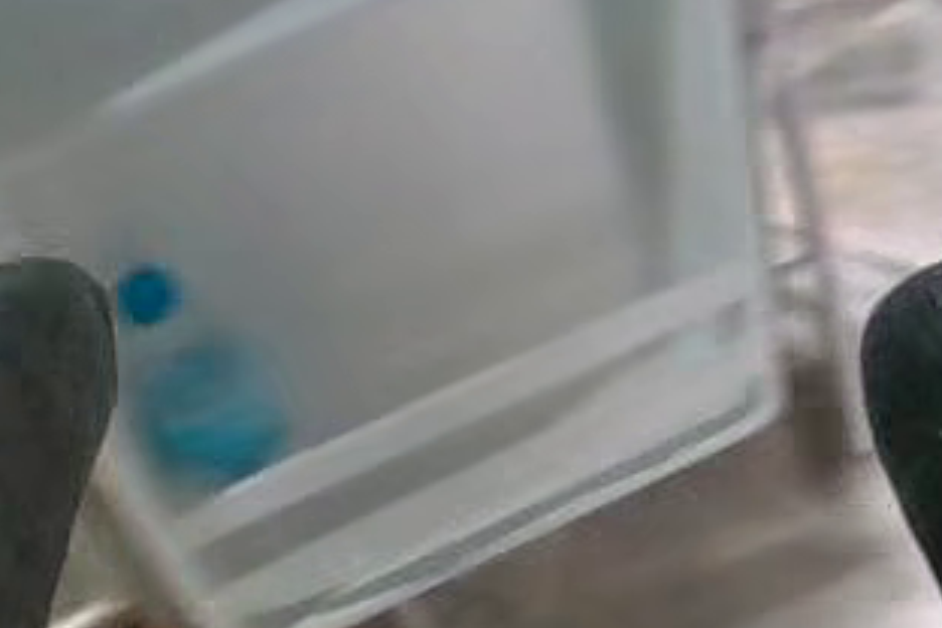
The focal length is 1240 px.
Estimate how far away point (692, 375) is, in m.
0.71
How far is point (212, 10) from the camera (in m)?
0.54
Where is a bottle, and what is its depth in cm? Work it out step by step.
Position in the image: (203, 384)
Edge pixels: (134, 400), (245, 345)
Size in pixels = sqrt((245 - 134)^2 + (400 - 345)^2) = 124 px
Physical size: about 6.3 cm
Distance from the camera = focal length * physical size / size in pixels = 1240 * 6.3 / 124 = 63.0 cm
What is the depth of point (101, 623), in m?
0.81
